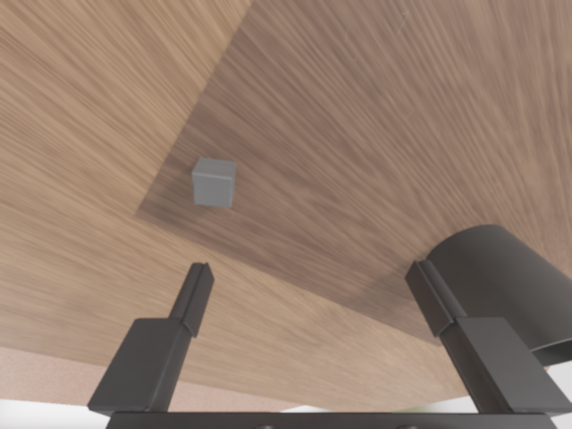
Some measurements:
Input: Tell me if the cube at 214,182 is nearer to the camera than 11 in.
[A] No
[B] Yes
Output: [B]
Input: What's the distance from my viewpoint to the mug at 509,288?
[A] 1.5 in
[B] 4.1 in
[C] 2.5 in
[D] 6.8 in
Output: [D]
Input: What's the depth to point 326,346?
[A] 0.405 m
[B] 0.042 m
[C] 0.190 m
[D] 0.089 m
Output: [A]
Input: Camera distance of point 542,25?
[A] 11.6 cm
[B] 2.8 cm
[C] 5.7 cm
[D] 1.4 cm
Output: [A]
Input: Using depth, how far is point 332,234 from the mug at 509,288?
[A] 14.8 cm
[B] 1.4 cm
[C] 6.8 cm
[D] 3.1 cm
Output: [A]
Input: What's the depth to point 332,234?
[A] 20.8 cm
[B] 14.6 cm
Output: [A]
